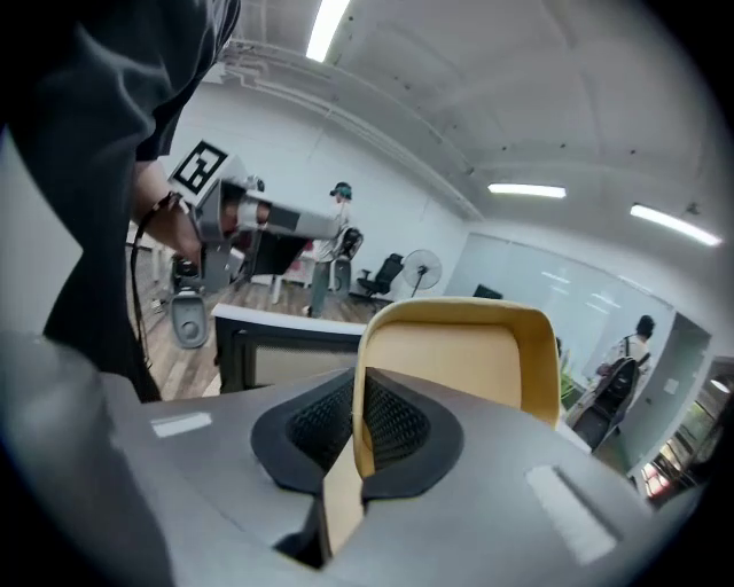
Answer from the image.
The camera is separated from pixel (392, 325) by 0.13 meters.
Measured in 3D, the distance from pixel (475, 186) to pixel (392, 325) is 5.03 meters.
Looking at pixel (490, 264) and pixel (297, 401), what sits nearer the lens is pixel (297, 401).
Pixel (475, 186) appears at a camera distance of 3.51 meters.
